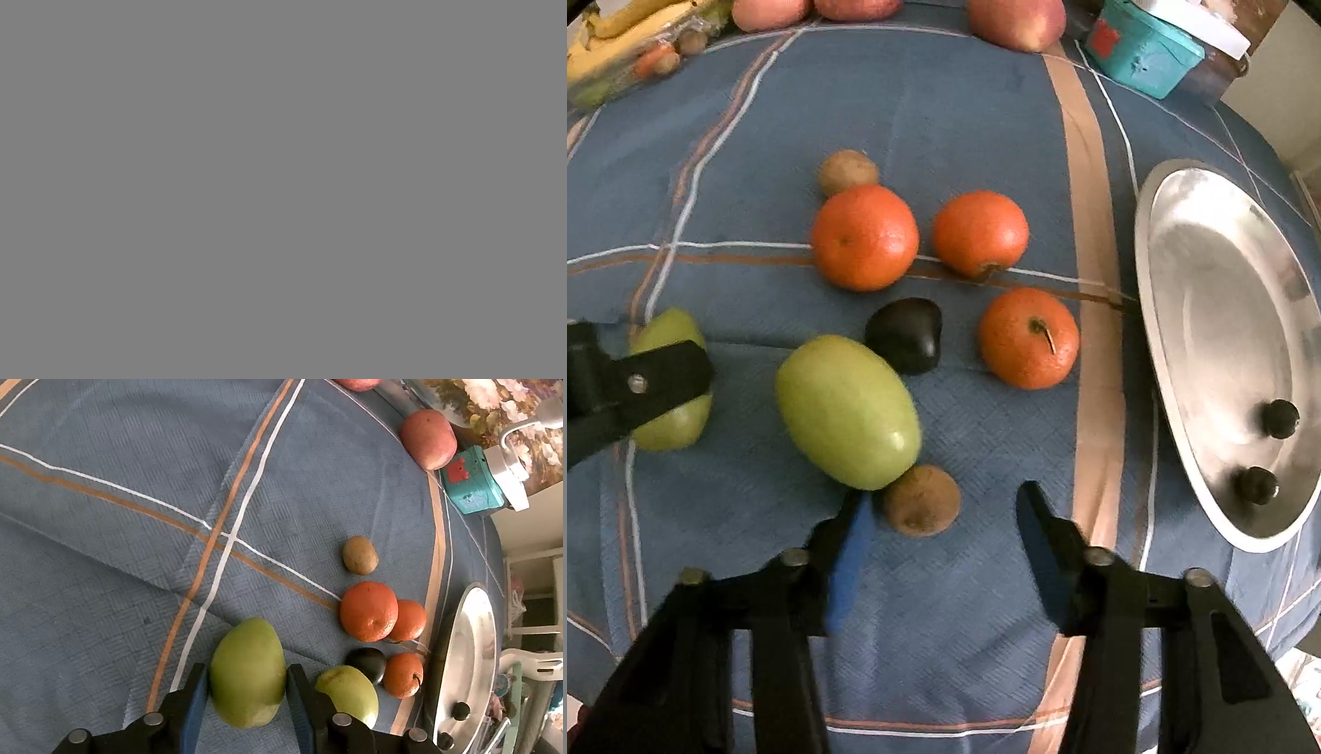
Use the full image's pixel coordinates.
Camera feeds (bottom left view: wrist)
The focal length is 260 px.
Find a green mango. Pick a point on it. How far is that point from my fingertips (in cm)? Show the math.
Where the fingertips would meet: pixel (243, 668), depth ≈ 13.1 cm
Green mango: pixel (247, 678), depth ≈ 11.1 cm
Forward = object depth − fingertip depth = 11.1 − 13.1 = -2.0 cm
Right of the fingertips ≈ 0.2 cm
Down from the fingertips ≈ -0.1 cm
Distance = √(forward² + right² + down²) = √((-2.0)² + 0.2² + (-0.1)²) = 2.0 cm
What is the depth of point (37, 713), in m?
0.096
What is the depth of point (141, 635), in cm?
12.1
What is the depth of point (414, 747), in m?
0.062
